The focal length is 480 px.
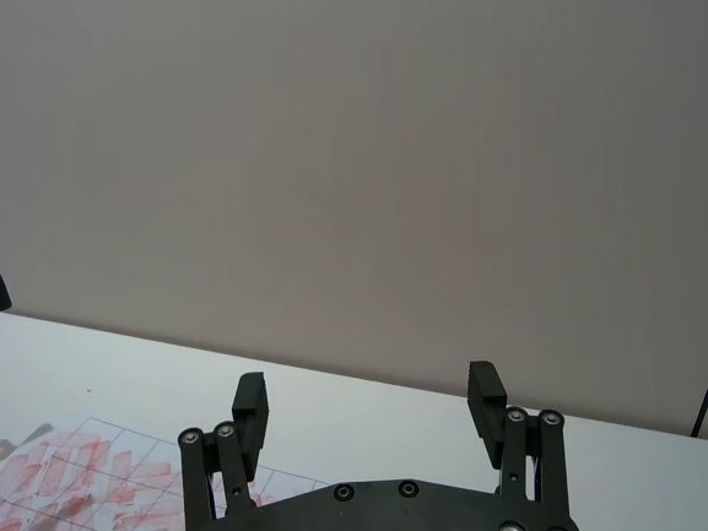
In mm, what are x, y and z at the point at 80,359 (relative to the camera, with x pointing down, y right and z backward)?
(82, -238, -421)

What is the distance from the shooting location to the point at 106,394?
1.275 feet

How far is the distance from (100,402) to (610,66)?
0.43 meters

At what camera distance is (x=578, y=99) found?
0.990 ft

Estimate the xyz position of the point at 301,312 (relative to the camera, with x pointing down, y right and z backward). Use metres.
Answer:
(0.041, -0.046, -0.425)

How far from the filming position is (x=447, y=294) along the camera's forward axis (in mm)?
386

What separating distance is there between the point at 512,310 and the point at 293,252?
0.597ft

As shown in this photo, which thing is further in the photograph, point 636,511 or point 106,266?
point 106,266

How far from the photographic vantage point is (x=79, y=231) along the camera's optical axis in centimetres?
44.3

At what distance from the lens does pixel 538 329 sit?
38.0cm

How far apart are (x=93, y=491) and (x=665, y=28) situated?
455 mm

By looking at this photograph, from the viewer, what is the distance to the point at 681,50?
275 mm

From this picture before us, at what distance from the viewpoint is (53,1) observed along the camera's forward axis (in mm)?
353

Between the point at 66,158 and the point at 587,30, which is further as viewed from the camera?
the point at 66,158

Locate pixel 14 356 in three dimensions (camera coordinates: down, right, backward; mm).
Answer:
(79, -296, -420)

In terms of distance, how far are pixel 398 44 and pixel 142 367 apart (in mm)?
331

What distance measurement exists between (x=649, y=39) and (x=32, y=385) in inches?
19.93

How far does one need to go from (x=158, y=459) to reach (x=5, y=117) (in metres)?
0.32

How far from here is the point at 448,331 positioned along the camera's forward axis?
40.0 centimetres

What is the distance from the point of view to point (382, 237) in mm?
376
